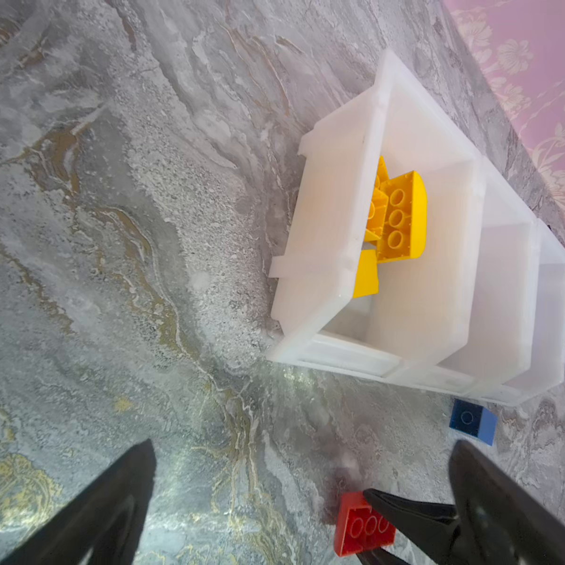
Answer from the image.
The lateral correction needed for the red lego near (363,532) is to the right.
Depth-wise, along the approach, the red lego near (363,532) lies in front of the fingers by 2.9 inches.
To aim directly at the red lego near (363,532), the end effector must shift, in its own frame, down.
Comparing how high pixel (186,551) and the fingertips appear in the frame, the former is lower.
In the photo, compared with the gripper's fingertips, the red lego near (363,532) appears lower.
